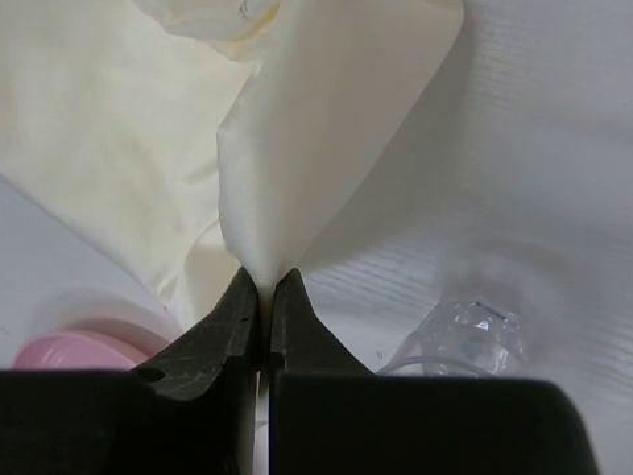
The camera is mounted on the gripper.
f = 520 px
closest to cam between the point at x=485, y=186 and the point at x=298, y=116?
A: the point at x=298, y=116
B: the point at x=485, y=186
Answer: A
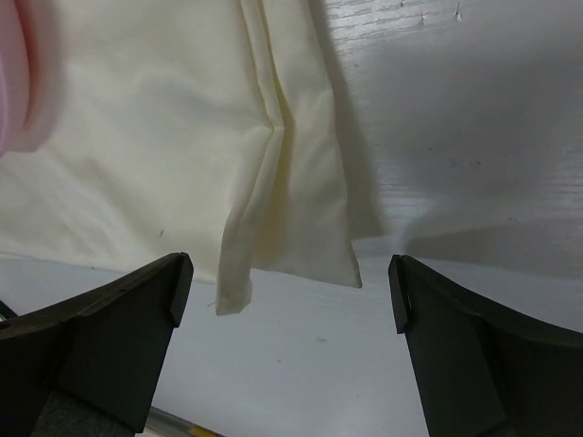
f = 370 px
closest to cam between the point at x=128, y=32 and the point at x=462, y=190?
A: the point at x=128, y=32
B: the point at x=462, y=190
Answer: B
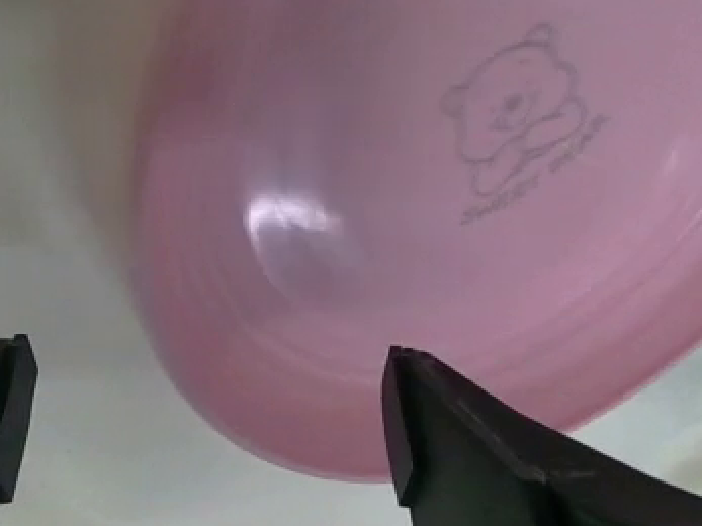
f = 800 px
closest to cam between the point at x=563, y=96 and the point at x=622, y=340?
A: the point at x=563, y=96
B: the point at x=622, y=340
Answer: A
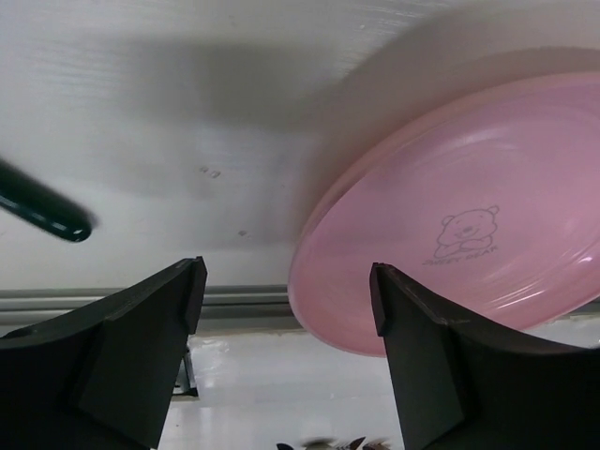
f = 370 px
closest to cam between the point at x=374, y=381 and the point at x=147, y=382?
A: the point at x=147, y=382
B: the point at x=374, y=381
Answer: A
